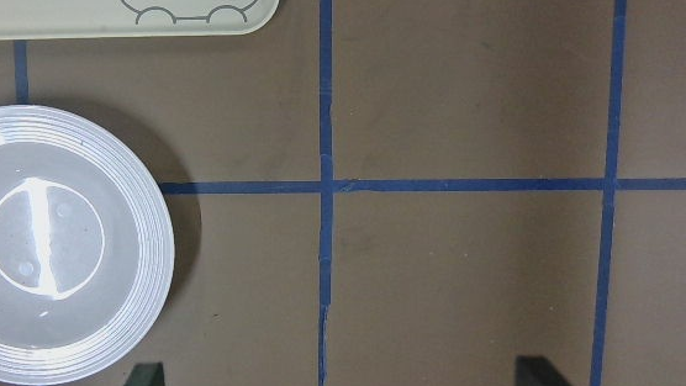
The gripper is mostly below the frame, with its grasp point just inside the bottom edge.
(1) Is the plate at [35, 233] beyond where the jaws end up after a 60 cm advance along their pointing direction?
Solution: No.
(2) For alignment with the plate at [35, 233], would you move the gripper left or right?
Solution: left
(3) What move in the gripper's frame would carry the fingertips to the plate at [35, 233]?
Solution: Left by 22.4 cm, then down by 3.2 cm, then forward by 30.5 cm.
